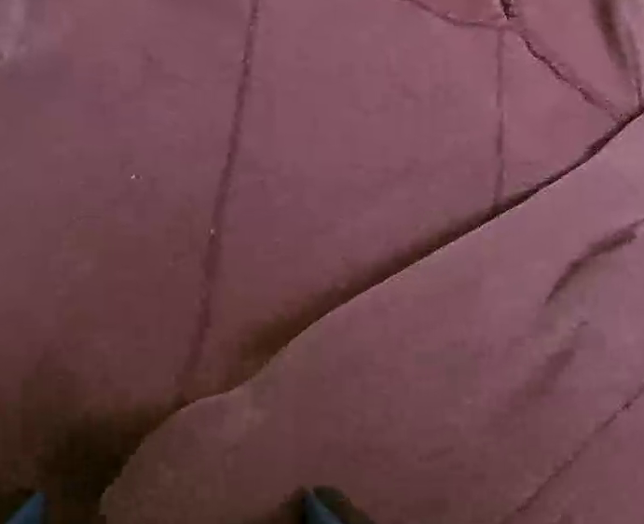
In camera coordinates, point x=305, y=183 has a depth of 247 millimetres.
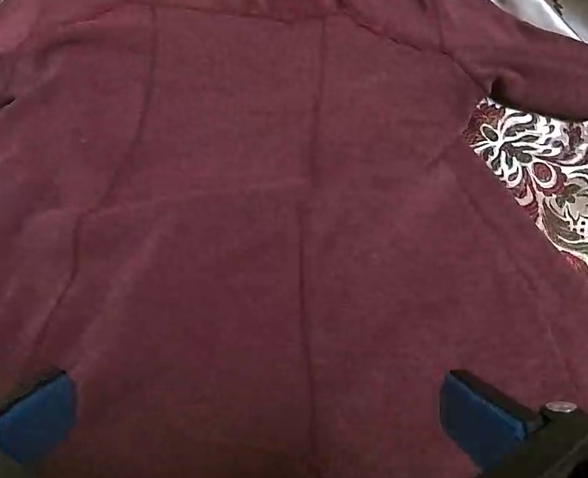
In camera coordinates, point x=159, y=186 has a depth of 314 millimetres.
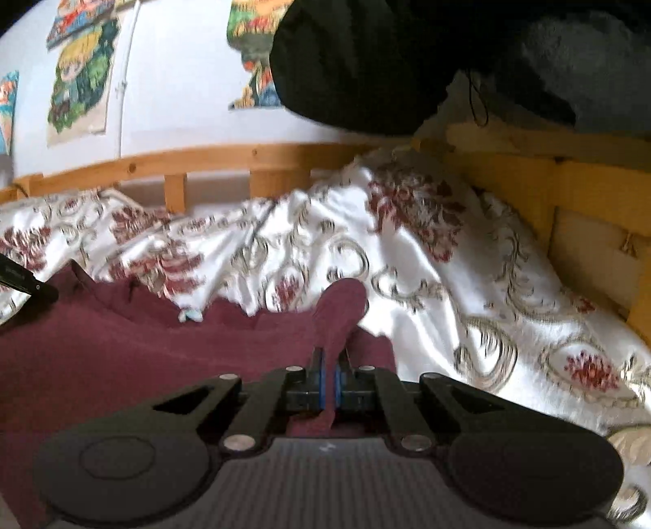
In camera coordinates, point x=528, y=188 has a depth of 289 millimetres.
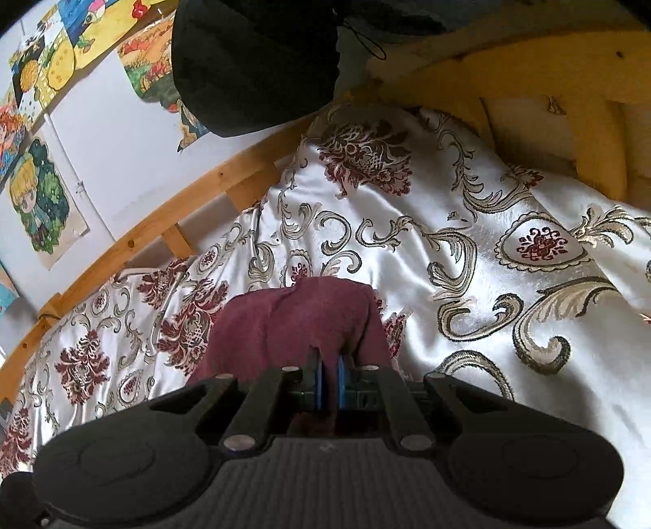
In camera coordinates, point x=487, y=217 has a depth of 232 millimetres.
